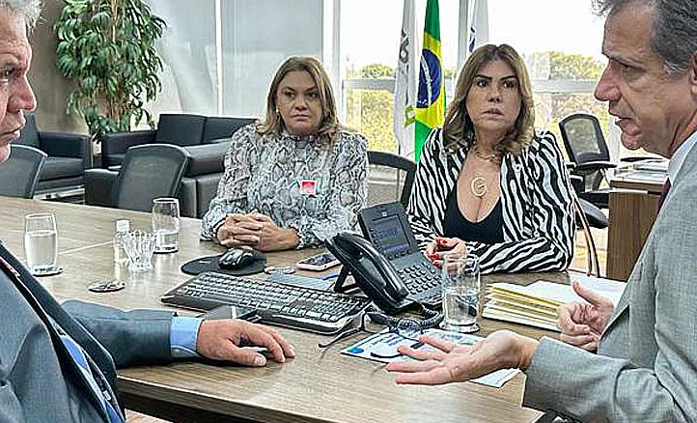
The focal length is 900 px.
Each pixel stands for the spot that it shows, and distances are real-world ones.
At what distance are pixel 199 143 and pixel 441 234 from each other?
6.09m

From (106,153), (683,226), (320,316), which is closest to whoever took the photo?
(683,226)

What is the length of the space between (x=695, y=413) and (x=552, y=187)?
179 centimetres

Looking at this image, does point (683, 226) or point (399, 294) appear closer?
point (683, 226)

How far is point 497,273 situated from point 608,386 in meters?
1.10

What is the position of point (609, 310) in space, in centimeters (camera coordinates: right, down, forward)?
(49, 19, 172)

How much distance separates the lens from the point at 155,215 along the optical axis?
265 cm

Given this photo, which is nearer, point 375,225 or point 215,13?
point 375,225

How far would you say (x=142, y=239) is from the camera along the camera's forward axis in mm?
2429

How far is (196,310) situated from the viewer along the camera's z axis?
1.99 metres

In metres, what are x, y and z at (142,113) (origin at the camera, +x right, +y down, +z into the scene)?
(-2.18, -1.03, 9.48)

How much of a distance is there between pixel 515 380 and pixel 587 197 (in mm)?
4415

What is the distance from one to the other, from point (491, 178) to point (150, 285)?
50.1 inches

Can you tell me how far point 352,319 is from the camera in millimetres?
1836

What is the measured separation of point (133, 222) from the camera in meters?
3.19

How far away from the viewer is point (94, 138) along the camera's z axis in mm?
9116

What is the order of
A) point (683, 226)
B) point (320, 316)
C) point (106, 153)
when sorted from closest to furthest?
1. point (683, 226)
2. point (320, 316)
3. point (106, 153)

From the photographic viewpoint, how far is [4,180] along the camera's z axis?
4052mm

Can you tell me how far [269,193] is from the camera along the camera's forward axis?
3272mm

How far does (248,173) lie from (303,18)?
5687 mm

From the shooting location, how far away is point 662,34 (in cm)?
133

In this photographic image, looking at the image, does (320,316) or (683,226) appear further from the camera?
(320,316)

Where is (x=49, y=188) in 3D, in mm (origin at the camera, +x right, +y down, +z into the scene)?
(-2650, -202, 7912)
